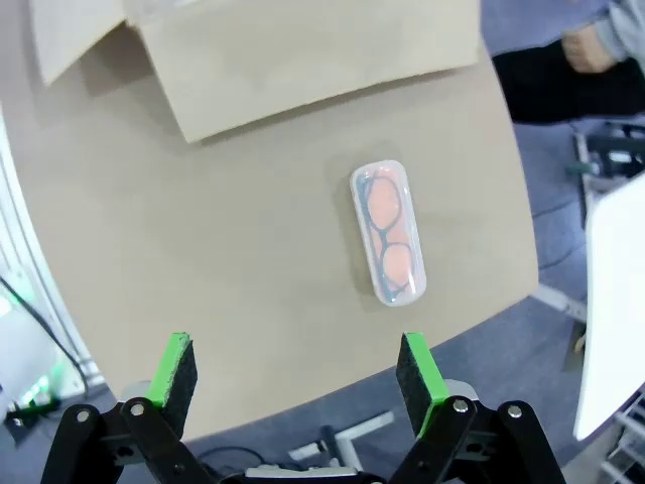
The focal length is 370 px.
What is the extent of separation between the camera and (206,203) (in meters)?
0.366

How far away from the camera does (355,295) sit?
422 millimetres

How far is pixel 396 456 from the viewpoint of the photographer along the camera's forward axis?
1643 millimetres

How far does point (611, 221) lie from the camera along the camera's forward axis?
1.693ft

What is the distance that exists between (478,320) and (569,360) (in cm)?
194.6

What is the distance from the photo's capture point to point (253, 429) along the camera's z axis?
4.621 ft

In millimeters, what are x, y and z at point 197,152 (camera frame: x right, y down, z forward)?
(-131, -100, 354)

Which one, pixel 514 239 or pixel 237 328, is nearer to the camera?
pixel 237 328

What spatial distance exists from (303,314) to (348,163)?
0.578 feet

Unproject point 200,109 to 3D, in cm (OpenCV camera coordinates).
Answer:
(-11.3, -12.9, 30.6)

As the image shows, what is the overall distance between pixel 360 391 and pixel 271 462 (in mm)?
539

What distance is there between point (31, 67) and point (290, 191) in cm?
35.6

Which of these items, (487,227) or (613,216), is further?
(613,216)

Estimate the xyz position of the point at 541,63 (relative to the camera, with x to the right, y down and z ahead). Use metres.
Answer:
(0.538, -0.458, 0.700)

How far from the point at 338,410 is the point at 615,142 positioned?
1.859 m

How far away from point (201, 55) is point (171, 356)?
26.0 cm

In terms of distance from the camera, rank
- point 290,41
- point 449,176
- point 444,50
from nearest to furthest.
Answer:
point 290,41 → point 444,50 → point 449,176

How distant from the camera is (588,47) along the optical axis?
1.540ft

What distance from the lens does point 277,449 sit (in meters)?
1.457

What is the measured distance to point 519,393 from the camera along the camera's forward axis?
5.749 feet

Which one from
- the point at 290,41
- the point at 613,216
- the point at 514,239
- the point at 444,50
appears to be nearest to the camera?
the point at 290,41

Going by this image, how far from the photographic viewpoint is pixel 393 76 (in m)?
0.348
